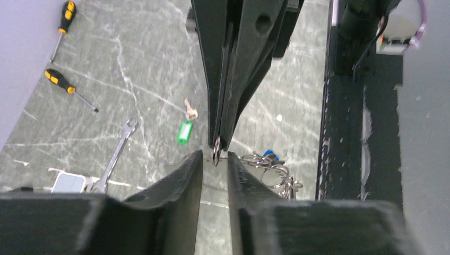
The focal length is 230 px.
1. Would pushing the green tag located at [184, 132] to the right, as seen from the camera, move it toward the blue tag located at [270, 154]?
yes
2. Trimming the picture from its right side, which would disappear sooner: the blue tag located at [270, 154] or the green tag located at [184, 132]?
the blue tag
